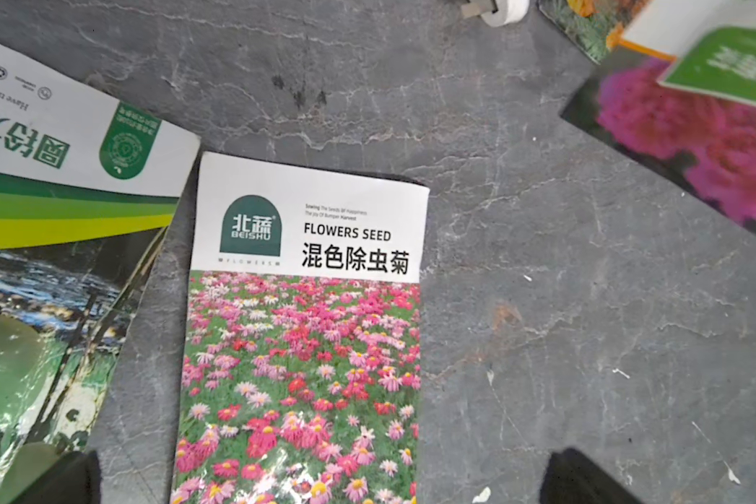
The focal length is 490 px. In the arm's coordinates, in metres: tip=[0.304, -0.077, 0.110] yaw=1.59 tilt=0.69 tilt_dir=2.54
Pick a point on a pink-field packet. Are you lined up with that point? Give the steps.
Pink-field packet: at (292, 500)
Going straight down, the gripper lands at: (205, 351)
Gap right in the image ≈ 0.037 m
Gap up in the image ≈ -0.060 m
Image right, in the arm's axes = (cos(yaw), sin(yaw)) = (cos(1.59), sin(1.59)) = (-0.019, 1.000)
Image up, in the arm's axes = (-sin(yaw), cos(yaw)) = (-1.000, -0.019)
Move = gap right · image right + gap up · image up = 0.037 · (-0.019, 1.000) + (-0.060) · (-1.000, -0.019) = (0.059, 0.038) m
Goal = tip + move = (0.304, -0.077) + (0.059, 0.038) = (0.363, -0.039) m
Length of the move = √(0.059² + 0.038²) = 0.070 m
Lined up (within 0.02 m)? 0.070 ≥ 0.02, so no
